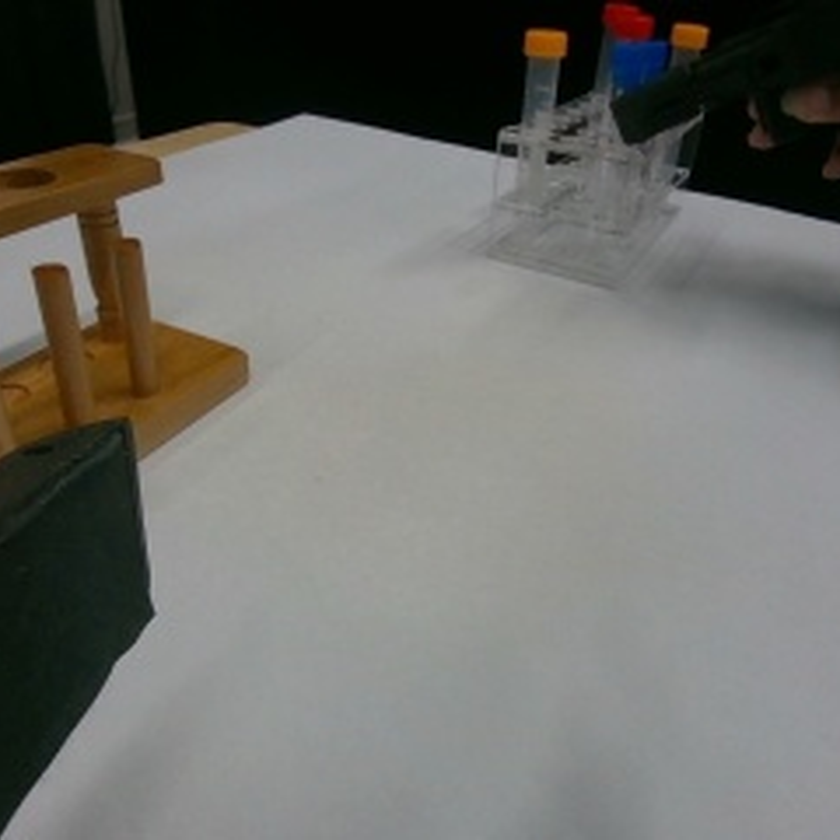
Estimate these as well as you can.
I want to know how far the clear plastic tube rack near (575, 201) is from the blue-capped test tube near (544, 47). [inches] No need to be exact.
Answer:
3 in
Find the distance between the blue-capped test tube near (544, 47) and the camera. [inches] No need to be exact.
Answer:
15 in
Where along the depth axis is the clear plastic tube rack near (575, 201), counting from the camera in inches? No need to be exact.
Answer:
17 in
